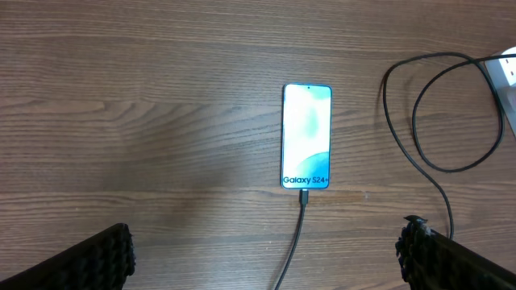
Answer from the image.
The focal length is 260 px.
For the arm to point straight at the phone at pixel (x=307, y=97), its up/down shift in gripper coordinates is 4 centimetres down.
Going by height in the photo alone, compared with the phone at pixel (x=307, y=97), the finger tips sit lower.
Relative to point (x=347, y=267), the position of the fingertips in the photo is higher.
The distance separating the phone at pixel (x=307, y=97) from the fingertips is 33 centimetres.
